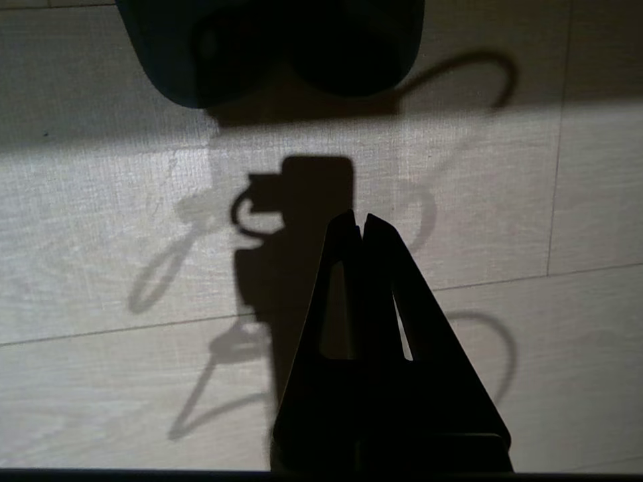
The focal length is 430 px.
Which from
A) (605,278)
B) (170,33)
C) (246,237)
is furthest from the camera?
(605,278)

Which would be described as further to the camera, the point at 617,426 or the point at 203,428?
the point at 617,426

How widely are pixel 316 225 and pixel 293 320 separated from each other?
0.228ft

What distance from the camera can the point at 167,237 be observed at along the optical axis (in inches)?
10.68

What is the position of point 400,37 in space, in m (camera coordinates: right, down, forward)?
(0.042, -0.110, 0.233)

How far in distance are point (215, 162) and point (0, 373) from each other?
0.649 ft

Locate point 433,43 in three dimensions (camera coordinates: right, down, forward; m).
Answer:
(0.068, -0.121, 0.263)

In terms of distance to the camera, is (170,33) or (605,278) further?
(605,278)

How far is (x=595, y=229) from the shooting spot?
1.044 ft

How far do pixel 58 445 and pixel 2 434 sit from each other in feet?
0.118

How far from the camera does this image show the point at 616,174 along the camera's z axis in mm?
308

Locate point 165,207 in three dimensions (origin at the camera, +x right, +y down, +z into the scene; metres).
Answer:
(-0.097, -0.021, 0.266)

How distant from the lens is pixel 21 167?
0.247 metres

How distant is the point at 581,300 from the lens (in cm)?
33.5

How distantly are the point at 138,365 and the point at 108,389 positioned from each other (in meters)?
0.028

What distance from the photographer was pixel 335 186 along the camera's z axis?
279 millimetres

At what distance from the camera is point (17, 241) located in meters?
0.258

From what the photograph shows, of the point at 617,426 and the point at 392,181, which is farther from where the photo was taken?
the point at 617,426

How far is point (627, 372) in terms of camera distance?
36.5 centimetres

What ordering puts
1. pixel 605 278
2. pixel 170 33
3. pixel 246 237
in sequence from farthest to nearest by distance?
pixel 605 278 → pixel 246 237 → pixel 170 33

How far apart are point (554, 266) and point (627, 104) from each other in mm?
122

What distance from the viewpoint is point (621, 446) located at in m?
0.389

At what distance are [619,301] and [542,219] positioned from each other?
10.7 centimetres
